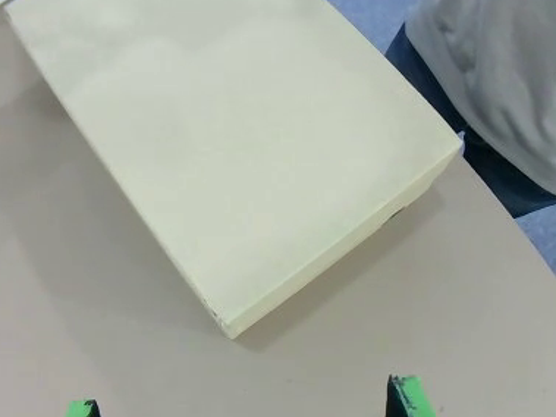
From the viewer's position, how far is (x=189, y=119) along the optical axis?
374mm

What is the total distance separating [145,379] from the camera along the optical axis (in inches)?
16.89

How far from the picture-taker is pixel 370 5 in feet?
5.70

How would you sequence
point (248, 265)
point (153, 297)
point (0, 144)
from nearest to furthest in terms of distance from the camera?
1. point (248, 265)
2. point (153, 297)
3. point (0, 144)

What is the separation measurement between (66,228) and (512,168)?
0.54 metres

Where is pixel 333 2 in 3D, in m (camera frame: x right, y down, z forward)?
(0.197, -0.709, 1.739)

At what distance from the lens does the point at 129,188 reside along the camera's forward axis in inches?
14.05

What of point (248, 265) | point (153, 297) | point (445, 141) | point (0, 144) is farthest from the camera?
point (0, 144)

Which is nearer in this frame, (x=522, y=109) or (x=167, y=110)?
(x=167, y=110)

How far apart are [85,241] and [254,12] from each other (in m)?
0.25

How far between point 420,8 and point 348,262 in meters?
0.40

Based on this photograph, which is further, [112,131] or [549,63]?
[549,63]

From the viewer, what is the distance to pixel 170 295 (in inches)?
17.81

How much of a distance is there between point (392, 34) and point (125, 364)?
1541mm

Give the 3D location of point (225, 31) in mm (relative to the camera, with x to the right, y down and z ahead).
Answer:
(-40, -138, 398)

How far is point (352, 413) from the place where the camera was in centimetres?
42.4

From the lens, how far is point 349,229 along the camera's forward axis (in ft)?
1.15

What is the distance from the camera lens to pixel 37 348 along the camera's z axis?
0.43 m

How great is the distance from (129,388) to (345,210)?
24.1 centimetres

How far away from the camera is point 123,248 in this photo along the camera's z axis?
465 millimetres

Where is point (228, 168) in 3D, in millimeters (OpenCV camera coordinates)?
(-34, -28, 362)

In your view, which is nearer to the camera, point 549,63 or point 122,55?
point 122,55

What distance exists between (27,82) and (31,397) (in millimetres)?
325
